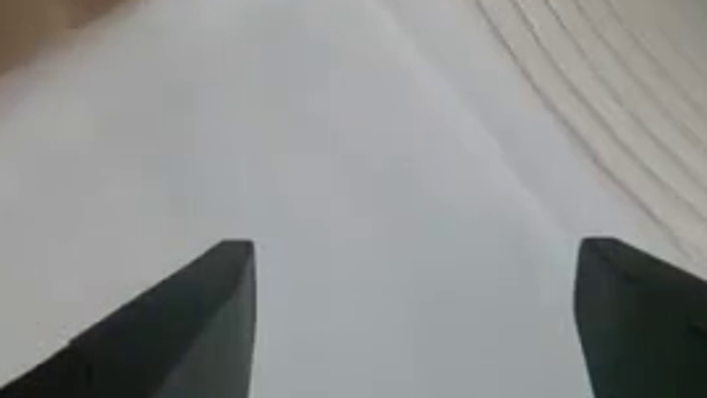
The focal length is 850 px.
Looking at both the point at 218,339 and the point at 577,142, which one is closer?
the point at 218,339

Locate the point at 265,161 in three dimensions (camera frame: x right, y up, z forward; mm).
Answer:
(-16, 7, 149)

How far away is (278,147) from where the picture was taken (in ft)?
0.49

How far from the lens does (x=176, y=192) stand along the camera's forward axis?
147 millimetres

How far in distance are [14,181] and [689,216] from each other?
12.0 cm

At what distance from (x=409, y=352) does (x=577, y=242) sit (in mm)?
36

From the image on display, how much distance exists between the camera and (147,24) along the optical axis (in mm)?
149

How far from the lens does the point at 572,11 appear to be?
15.7 centimetres

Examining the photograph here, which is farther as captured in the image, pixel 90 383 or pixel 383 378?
pixel 383 378

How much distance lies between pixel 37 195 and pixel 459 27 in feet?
0.26

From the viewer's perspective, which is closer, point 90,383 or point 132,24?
point 90,383

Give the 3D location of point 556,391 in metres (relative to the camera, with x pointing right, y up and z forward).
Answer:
(0.035, -0.033, 0.152)

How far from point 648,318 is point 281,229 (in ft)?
0.24

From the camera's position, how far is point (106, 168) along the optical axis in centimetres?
14.7

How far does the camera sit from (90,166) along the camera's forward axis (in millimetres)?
146

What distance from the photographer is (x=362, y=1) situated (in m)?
0.15

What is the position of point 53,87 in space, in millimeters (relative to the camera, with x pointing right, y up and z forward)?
(-53, 20, 147)

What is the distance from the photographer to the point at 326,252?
0.15 metres

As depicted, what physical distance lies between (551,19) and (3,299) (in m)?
0.11

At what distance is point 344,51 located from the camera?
15.2 cm
